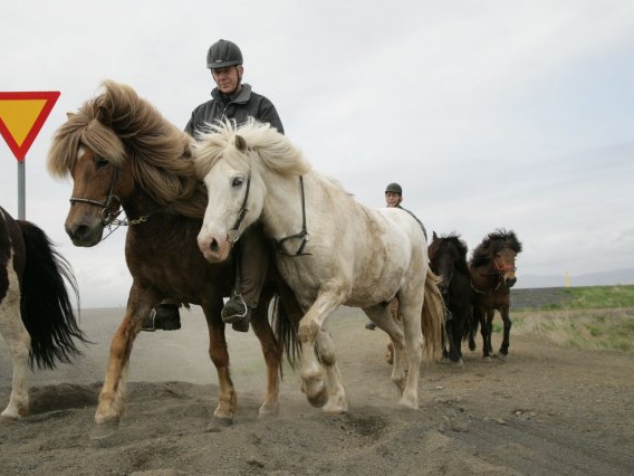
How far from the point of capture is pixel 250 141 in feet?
17.7

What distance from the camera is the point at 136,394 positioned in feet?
24.0

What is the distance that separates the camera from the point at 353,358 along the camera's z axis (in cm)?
1199

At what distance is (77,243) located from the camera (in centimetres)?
483

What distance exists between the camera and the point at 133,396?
23.9 ft

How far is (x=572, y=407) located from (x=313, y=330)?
4.03 metres

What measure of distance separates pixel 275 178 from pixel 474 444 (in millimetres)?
2510

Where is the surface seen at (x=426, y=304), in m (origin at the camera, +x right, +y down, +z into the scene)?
(1.31, 0.79, 8.30)

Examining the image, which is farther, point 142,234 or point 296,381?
point 296,381

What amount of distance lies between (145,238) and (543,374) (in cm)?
701

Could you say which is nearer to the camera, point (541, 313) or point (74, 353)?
point (74, 353)

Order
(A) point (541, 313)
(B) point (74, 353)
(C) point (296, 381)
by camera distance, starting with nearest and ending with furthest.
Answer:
(B) point (74, 353)
(C) point (296, 381)
(A) point (541, 313)

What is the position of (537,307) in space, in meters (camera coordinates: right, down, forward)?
(6.26, 1.98, 19.93)

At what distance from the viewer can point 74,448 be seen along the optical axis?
464 cm

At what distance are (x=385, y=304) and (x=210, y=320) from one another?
225cm

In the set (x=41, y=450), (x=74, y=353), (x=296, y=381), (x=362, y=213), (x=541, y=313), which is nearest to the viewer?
(x=41, y=450)

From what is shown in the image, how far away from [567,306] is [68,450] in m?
17.4

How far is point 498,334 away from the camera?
53.7 feet

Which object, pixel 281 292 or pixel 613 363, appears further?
pixel 613 363

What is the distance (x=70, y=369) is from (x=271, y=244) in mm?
5063

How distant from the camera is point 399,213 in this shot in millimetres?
7479

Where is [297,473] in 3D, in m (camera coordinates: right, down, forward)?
(-0.11, 1.36, 4.03)

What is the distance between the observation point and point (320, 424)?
5119 mm
